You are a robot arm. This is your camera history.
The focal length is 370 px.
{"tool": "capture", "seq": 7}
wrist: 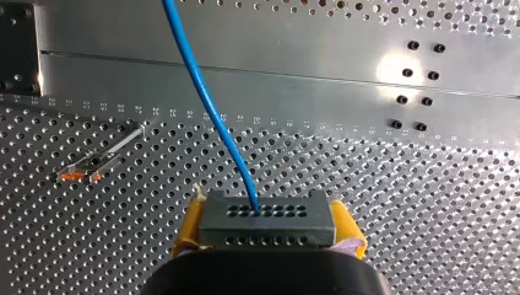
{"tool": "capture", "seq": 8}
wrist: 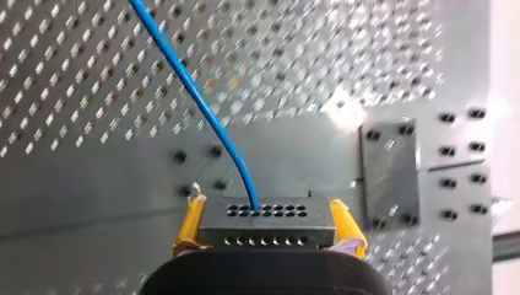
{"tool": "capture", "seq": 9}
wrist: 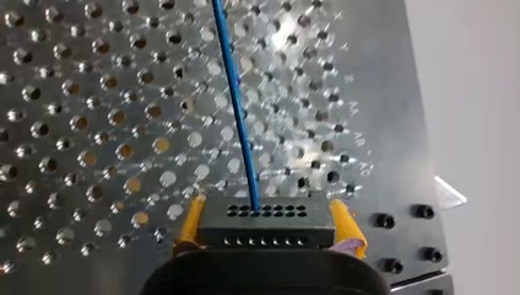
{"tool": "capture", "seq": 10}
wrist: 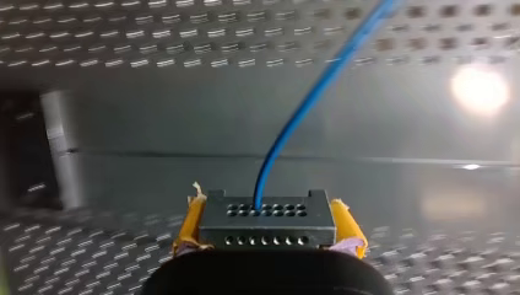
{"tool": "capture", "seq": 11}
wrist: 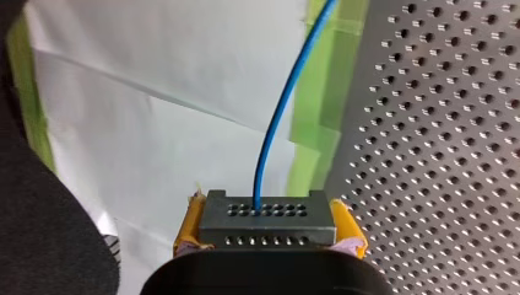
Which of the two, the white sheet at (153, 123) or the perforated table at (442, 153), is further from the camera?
The white sheet.

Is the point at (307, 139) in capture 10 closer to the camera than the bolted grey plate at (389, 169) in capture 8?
Yes.

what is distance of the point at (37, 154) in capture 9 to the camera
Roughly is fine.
0.20 m.

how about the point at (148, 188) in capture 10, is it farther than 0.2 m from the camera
Yes.

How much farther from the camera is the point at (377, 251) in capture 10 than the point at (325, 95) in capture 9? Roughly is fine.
0.05 m.

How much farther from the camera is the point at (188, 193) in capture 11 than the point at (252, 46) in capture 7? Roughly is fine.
0.08 m.

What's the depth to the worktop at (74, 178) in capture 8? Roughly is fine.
0.31 m.

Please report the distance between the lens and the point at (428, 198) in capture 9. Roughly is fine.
0.25 m.

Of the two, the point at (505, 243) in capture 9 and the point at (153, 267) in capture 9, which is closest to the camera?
The point at (153, 267) in capture 9.

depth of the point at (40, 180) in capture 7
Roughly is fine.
0.46 m.

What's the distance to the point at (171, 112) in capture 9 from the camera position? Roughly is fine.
0.21 m.

